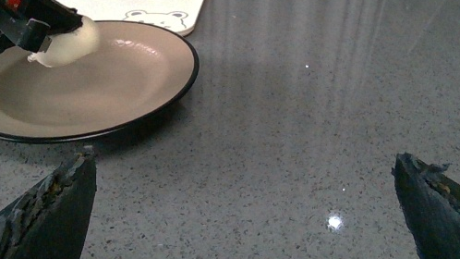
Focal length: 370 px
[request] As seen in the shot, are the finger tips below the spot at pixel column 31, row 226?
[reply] No
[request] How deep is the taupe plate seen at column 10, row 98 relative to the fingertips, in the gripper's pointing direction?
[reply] Approx. 8.3 in
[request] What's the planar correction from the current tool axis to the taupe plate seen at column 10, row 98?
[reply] Left by 7.6 in, down by 4.5 in
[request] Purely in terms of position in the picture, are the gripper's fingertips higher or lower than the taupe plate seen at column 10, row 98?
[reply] Lower
